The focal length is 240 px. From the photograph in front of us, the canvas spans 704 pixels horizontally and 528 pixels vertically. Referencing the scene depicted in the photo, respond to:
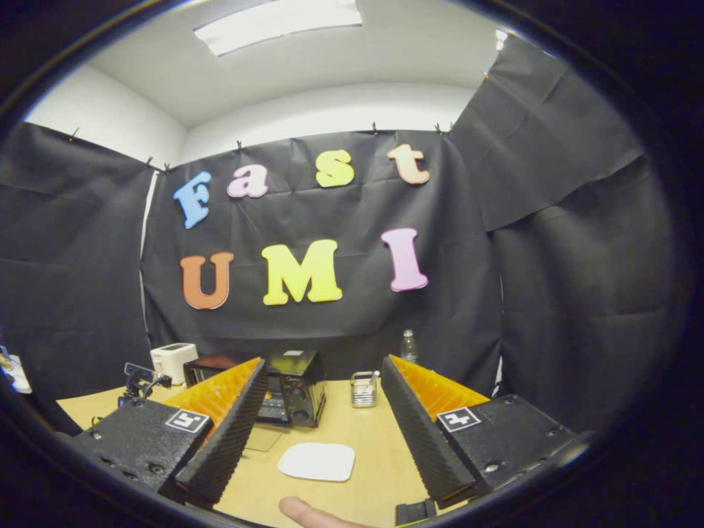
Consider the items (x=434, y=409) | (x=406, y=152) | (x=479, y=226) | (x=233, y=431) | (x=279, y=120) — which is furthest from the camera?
(x=279, y=120)

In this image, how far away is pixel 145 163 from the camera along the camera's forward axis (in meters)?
1.054

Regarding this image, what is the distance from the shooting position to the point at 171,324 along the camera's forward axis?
3.120 ft

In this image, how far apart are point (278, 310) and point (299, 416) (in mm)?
631

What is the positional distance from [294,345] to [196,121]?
3319 mm

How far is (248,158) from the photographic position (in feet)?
4.129

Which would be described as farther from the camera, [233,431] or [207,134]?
[207,134]

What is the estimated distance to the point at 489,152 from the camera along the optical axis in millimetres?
846

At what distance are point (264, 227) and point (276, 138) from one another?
2.590ft

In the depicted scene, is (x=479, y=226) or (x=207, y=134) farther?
(x=207, y=134)

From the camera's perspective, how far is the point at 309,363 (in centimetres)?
54.1

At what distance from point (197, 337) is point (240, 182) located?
3.333 feet

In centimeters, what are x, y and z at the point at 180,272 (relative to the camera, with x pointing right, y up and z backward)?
(-95.8, -4.9, -106.9)

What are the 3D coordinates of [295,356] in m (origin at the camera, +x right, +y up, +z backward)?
(-0.155, -0.301, -0.616)

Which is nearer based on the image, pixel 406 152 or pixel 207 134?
pixel 406 152

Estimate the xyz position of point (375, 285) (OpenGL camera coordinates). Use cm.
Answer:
(10.5, -10.6, -102.1)

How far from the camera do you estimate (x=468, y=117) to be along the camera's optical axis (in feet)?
2.982

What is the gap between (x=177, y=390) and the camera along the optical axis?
0.566 m

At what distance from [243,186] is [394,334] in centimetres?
119.0

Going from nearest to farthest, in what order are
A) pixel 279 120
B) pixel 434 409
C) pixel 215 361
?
1. pixel 434 409
2. pixel 215 361
3. pixel 279 120

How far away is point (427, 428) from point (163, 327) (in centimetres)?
142.7

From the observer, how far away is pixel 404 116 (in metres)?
1.669

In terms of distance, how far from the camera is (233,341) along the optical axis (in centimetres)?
95.2
